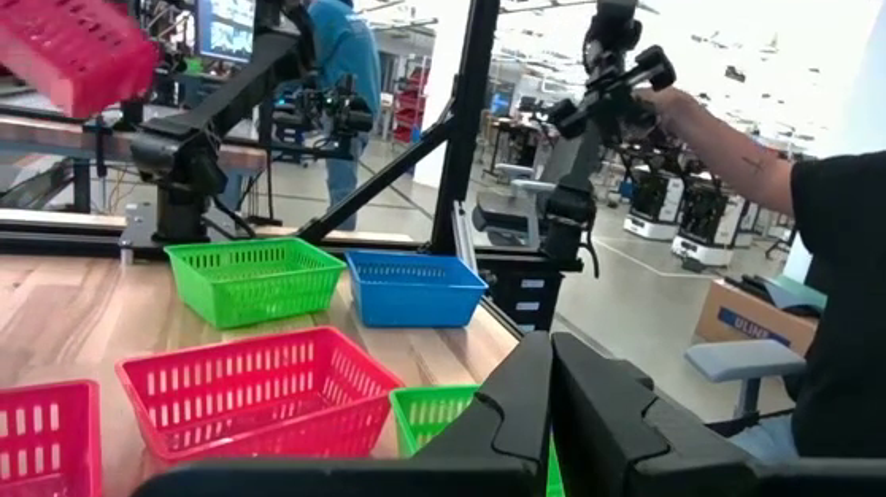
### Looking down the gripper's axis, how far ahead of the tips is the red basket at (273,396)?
roughly 25.3 cm

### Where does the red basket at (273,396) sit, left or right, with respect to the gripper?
left

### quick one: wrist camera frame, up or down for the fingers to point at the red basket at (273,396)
down

